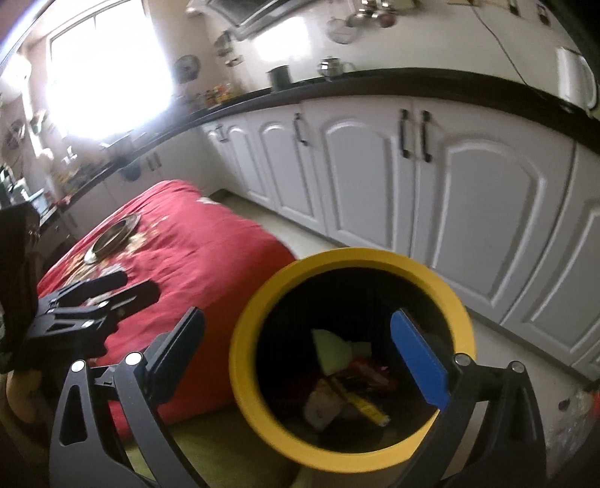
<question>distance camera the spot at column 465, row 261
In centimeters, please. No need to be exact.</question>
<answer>approx. 54 centimeters</answer>
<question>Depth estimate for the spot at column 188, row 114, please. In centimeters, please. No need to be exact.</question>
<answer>approx. 178 centimeters</answer>
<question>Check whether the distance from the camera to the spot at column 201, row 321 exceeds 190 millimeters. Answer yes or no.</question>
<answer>no</answer>
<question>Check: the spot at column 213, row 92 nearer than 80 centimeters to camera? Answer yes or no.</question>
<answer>no</answer>
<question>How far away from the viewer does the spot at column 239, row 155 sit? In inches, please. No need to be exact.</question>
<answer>approx. 50 inches</answer>
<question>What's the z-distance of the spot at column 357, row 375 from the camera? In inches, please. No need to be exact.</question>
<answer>approx. 13 inches</answer>
